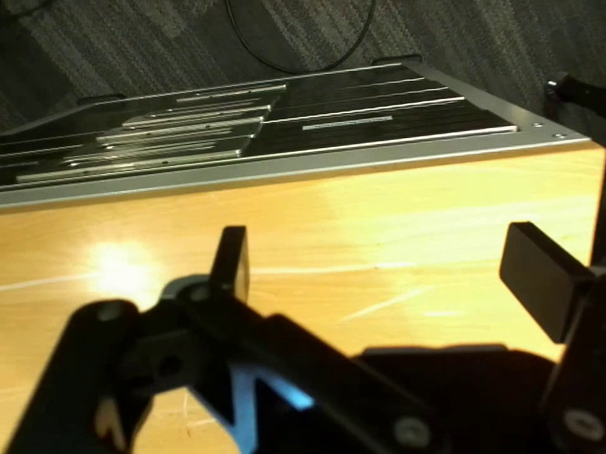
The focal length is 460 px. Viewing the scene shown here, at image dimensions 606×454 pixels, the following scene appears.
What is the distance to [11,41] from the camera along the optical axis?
114.6cm

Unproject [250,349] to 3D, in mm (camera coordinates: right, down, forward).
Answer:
(-10, 23, 87)

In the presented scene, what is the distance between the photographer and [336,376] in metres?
0.077

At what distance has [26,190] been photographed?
1.335 ft

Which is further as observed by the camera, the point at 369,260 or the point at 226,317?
the point at 369,260

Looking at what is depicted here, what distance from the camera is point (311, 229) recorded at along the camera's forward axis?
337 mm

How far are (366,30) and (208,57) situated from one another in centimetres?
38.3

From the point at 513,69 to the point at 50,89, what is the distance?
114.1cm

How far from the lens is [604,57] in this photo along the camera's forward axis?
3.548 ft

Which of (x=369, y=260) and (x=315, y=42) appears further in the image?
(x=315, y=42)

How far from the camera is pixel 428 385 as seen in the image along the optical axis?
83mm

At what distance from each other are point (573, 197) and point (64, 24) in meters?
1.200

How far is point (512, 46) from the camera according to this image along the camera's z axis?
109.3 cm

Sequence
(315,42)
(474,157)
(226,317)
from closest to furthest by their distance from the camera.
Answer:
(226,317)
(474,157)
(315,42)

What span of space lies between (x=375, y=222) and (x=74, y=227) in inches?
9.04

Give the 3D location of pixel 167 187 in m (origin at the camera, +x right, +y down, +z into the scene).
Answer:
(-0.105, -0.031, 0.361)

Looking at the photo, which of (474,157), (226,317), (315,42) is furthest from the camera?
(315,42)

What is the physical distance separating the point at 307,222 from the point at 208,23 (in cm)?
92.3

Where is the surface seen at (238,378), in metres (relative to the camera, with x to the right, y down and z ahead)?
(-0.013, 0.030, 0.092)

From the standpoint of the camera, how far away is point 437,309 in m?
0.349

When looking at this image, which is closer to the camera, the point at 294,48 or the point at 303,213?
the point at 303,213

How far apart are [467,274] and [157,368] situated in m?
0.287

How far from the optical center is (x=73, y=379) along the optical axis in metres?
0.083
